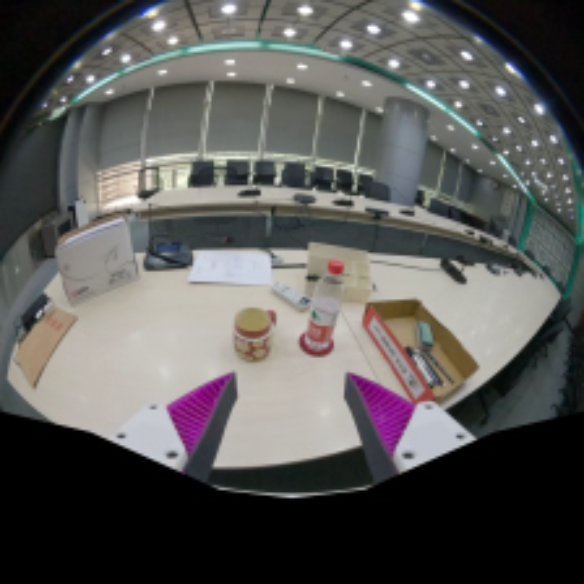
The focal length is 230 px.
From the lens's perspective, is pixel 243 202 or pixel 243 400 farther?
pixel 243 202

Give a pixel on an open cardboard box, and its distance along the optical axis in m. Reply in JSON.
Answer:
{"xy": [418, 348], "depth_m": 0.568}

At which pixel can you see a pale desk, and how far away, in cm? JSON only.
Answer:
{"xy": [157, 366], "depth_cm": 42.8}

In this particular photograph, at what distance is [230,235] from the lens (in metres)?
2.485

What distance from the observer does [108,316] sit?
0.510 meters

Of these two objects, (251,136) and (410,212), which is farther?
(251,136)

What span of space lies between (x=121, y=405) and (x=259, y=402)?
304 millimetres

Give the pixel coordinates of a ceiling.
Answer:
[288,37]

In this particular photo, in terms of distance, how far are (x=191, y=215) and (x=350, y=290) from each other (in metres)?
1.553

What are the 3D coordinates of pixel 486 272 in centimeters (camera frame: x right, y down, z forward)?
(153.2, -14.5, 130.1)

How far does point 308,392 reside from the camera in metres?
0.441

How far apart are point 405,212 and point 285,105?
4.054 meters

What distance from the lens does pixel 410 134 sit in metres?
3.195

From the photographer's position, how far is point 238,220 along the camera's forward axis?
2.424 metres

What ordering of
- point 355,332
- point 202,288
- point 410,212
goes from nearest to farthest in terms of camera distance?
point 355,332 < point 202,288 < point 410,212

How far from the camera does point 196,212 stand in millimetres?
1687

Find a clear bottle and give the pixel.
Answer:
(324, 306)

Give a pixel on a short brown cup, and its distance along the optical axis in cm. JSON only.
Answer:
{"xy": [254, 332], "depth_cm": 44.6}

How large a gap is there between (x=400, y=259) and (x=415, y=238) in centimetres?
276.9

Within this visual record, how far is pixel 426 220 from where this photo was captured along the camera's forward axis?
245.1 cm

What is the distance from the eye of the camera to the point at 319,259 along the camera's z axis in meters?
0.760

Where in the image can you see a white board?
[97, 256]

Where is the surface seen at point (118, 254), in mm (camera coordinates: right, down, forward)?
(-584, -122, 584)
